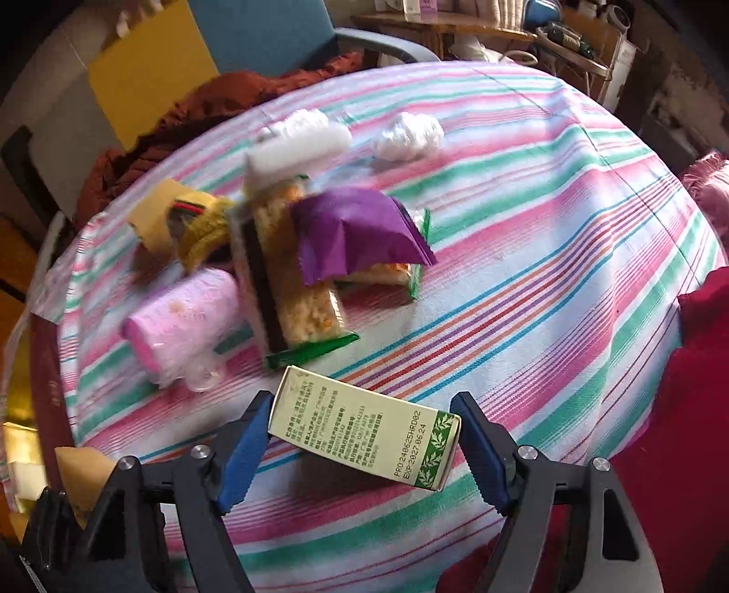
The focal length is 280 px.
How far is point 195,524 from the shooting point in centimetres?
4.2

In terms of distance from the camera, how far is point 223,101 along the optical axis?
329mm

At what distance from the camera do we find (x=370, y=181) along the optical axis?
198 millimetres

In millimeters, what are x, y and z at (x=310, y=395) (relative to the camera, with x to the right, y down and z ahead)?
(-21, 29, 105)

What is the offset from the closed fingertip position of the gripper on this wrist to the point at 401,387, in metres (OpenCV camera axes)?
(0.018, -0.002, 0.011)

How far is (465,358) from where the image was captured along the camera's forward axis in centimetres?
14.2

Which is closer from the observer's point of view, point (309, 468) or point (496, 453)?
point (496, 453)

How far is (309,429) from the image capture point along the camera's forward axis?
0.100 m

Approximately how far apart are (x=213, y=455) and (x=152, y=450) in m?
0.137

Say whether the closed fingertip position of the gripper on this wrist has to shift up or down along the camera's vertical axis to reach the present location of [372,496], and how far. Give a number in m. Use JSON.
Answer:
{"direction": "down", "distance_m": 0.053}

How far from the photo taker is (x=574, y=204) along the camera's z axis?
16.7 centimetres

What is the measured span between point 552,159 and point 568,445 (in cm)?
24.7

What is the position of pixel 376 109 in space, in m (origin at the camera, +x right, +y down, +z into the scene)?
(0.014, -0.229, 0.243)

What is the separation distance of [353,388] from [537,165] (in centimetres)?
24.5

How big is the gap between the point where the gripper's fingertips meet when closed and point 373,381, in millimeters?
15

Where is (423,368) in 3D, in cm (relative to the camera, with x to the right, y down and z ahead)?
(3.1, 2.5, 14.3)

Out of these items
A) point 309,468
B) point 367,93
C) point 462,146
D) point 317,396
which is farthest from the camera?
point 367,93

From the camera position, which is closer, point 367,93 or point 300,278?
point 300,278

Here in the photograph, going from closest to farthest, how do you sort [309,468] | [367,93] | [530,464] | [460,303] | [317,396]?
[530,464] < [317,396] < [309,468] < [460,303] < [367,93]

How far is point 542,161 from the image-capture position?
0.190 meters

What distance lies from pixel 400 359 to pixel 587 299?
0.131 metres

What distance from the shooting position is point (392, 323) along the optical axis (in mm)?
154

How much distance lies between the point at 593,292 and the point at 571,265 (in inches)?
0.96

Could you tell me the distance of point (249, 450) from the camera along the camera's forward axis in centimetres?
8.2

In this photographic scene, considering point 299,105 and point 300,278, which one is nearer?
point 300,278

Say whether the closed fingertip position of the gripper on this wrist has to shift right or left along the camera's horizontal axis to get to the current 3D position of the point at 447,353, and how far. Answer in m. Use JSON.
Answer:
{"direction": "right", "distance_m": 0.044}

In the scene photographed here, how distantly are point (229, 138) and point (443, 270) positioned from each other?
303mm
